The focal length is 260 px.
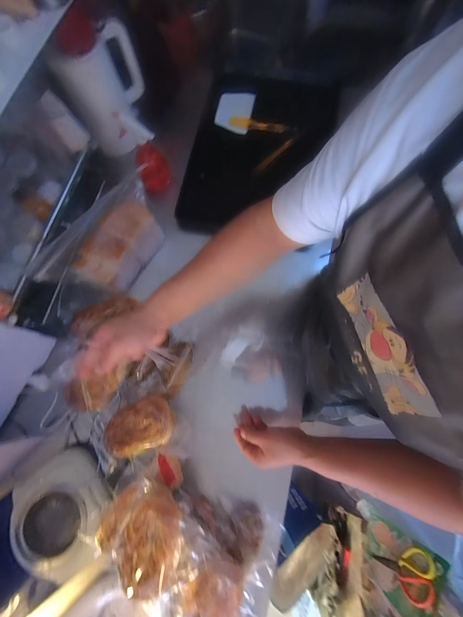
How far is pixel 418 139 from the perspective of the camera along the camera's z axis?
0.670 feet

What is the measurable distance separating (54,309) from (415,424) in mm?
768

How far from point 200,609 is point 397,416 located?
0.486m

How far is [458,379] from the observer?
0.739 feet

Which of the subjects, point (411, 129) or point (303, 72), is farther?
point (303, 72)

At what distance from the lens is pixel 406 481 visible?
372 mm

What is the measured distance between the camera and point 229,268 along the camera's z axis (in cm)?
40.3

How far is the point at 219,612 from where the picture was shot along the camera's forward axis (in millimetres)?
470

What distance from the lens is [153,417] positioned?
1.821ft

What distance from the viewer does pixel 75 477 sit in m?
0.545

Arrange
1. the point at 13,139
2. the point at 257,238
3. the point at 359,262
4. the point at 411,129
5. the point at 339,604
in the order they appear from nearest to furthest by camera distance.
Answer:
the point at 411,129 → the point at 359,262 → the point at 257,238 → the point at 13,139 → the point at 339,604

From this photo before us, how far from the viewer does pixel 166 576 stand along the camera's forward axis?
18.35 inches

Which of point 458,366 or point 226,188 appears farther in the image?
point 226,188

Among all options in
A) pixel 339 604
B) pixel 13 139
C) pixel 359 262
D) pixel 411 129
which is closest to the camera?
pixel 411 129

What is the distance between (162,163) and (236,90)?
40.6 cm

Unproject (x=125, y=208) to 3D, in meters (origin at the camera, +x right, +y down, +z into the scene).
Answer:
(-0.245, -0.231, 0.606)

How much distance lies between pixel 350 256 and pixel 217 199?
540 millimetres

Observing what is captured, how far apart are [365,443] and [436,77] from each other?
0.464 m

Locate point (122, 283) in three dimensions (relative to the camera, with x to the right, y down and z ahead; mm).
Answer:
(-269, -61, 648)

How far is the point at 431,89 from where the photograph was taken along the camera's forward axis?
192mm

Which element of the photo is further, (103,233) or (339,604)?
(339,604)

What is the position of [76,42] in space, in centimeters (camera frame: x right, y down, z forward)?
(-33.6, -57.8, 57.0)

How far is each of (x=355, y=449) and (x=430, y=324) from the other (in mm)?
287
